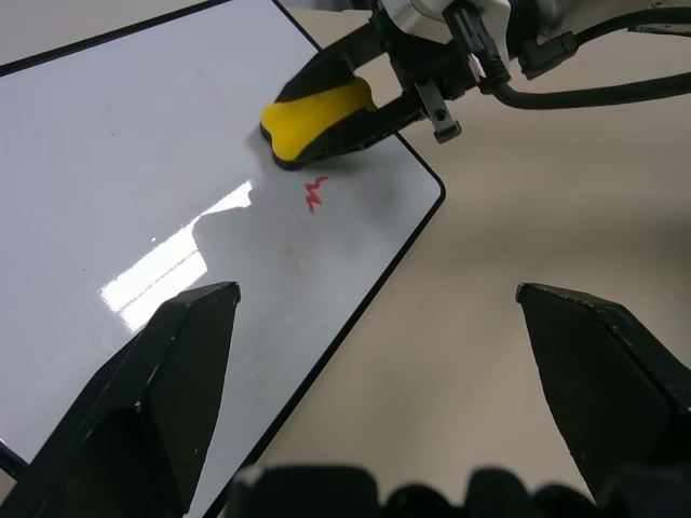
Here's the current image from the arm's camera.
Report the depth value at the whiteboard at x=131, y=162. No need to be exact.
20 centimeters
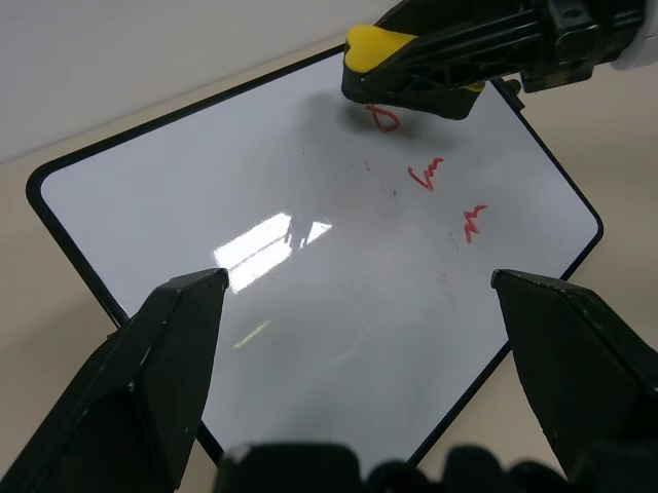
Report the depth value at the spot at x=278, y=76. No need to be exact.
22 centimeters
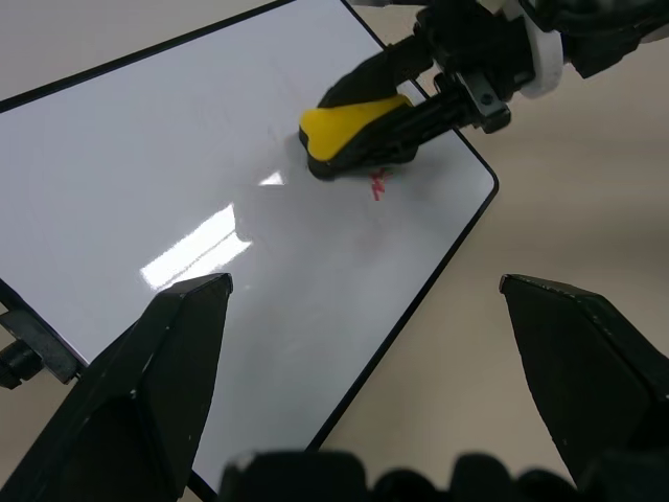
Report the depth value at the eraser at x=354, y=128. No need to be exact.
22 centimeters
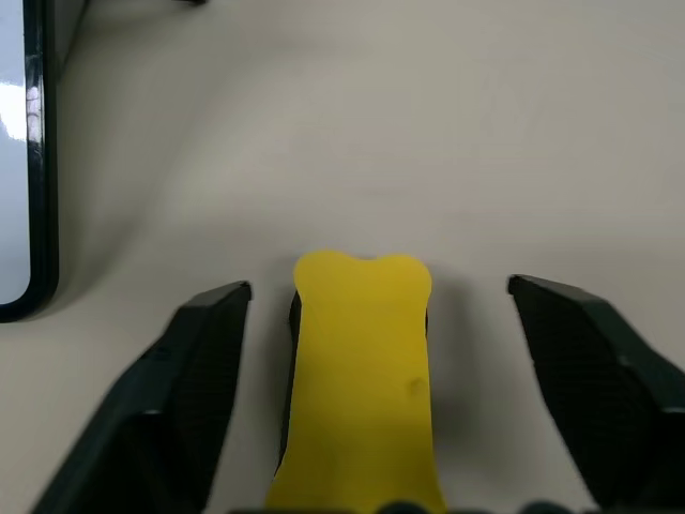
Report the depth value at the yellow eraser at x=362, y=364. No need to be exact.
10 centimeters
